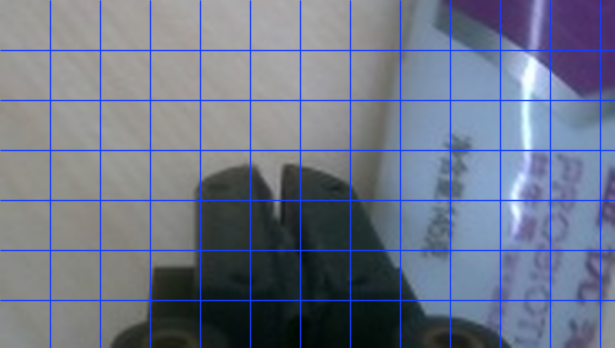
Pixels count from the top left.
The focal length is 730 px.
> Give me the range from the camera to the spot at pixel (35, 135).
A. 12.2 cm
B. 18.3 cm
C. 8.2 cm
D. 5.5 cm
A.
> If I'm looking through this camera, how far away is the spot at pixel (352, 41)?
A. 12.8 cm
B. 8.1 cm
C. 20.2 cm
A.
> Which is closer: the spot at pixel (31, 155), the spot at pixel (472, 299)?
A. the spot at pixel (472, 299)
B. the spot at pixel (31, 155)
A.
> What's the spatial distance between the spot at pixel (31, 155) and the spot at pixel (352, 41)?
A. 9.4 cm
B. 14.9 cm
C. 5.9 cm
C.
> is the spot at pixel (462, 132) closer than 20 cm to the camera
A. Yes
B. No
A.
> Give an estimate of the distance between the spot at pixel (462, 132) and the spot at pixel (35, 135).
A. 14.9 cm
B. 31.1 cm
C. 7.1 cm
C.
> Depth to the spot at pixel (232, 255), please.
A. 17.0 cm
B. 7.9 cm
B.
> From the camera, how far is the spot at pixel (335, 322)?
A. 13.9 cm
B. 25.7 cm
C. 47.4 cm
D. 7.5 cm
D.
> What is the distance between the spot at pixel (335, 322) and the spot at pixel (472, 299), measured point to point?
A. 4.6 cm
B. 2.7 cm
B.
